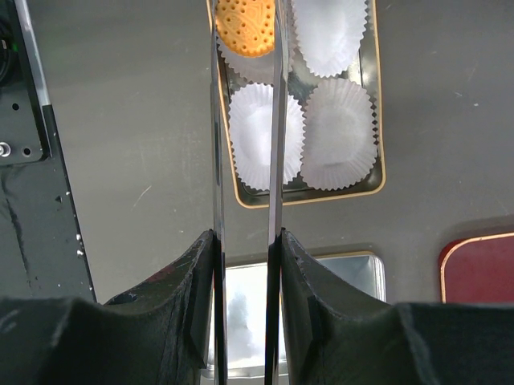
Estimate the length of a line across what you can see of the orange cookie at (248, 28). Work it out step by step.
Real span: about 3.7 cm
Edge pixels: (218, 28), (273, 28)
Span in pixels = 273 - 218 = 55 px
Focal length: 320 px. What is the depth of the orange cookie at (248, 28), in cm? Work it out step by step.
Distance = focal length * real span / span in pixels = 320 * 3.7 / 55 = 21.5 cm
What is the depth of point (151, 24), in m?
0.27
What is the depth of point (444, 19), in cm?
25.6
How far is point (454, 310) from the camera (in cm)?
3.4
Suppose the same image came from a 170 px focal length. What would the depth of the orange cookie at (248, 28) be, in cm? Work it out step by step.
Distance = focal length * real span / span in pixels = 170 * 3.7 / 55 = 11.4 cm
